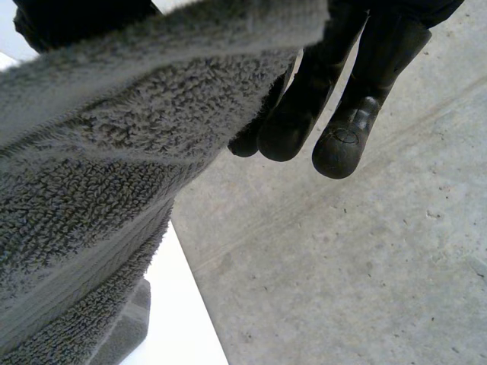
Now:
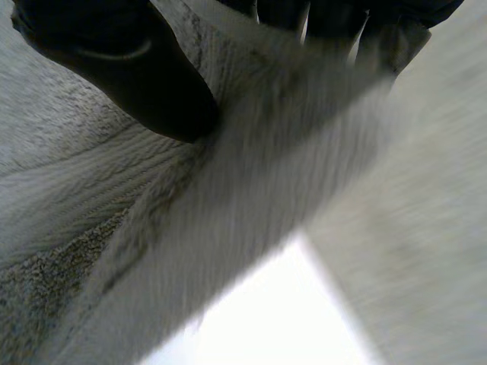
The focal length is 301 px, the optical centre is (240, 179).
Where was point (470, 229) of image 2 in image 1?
out of view
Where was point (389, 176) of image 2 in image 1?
[306, 338]
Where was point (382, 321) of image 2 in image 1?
out of view
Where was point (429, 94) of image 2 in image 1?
[336, 277]
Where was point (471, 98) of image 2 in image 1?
[362, 287]
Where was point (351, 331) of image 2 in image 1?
out of view
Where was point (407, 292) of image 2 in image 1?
out of view
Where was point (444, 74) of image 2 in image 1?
[345, 264]
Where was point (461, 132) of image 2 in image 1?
[356, 312]
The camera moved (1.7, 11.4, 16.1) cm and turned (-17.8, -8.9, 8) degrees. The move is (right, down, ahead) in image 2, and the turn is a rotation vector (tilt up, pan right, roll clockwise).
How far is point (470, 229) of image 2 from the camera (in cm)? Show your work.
Match in image 1: out of view, so can't triangulate
Depth by eye ≈ 47.3 cm
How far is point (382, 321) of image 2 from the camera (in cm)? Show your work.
Match in image 1: out of view, so can't triangulate
Depth by eye ≈ 55.9 cm
